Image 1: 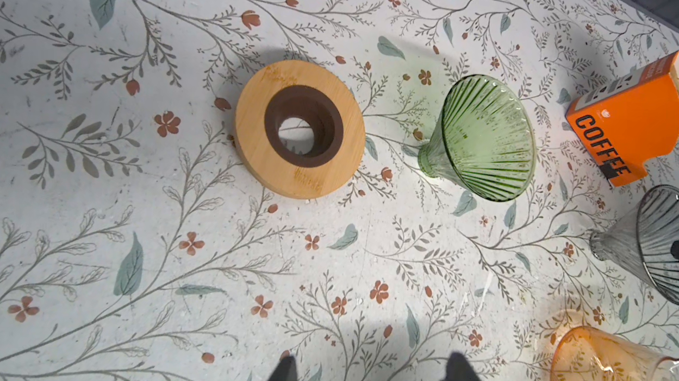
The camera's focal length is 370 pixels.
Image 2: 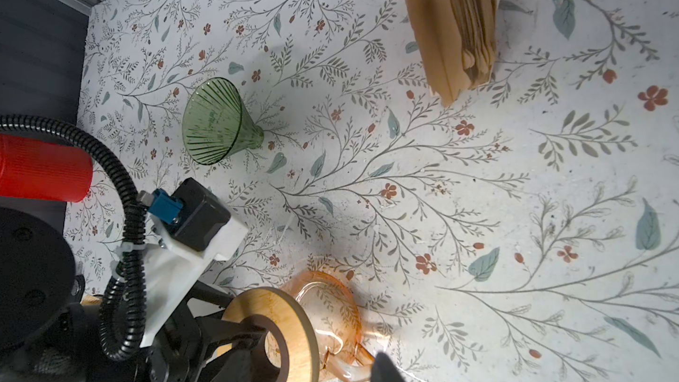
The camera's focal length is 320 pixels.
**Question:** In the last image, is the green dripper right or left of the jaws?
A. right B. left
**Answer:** B

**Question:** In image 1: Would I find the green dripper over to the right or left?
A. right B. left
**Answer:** A

